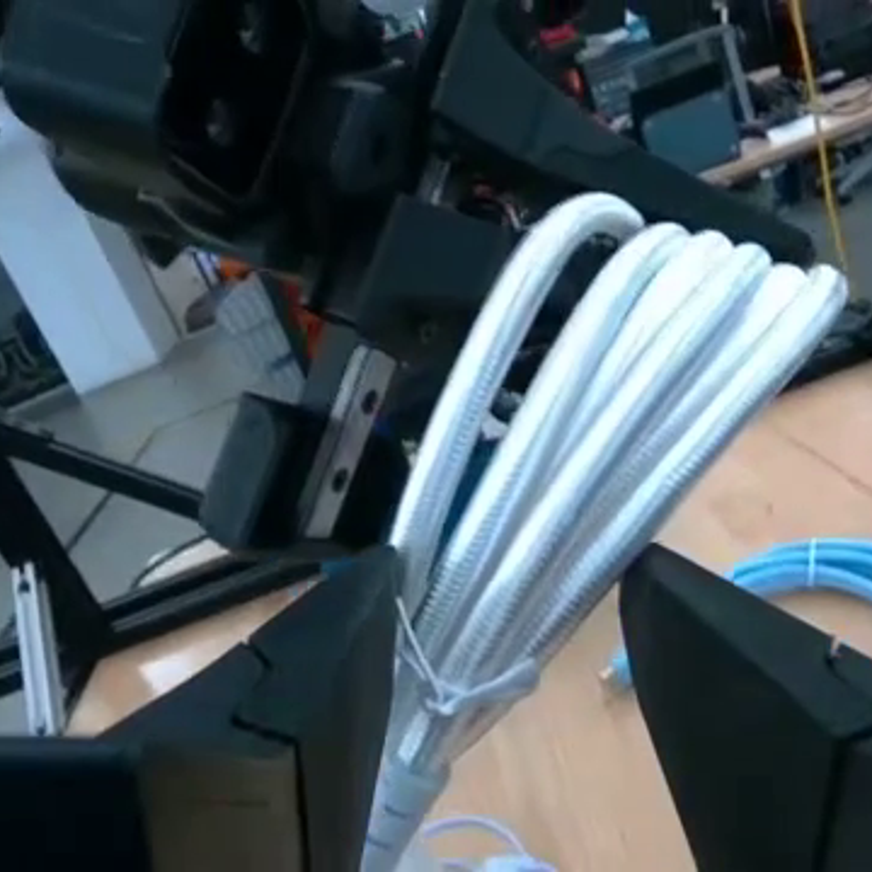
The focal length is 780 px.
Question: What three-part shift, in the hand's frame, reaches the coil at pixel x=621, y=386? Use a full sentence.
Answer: In gripper coordinates, the offset from the fingertips to the coil at pixel x=621, y=386 is 15 mm right, 26 mm up and 1 mm forward.

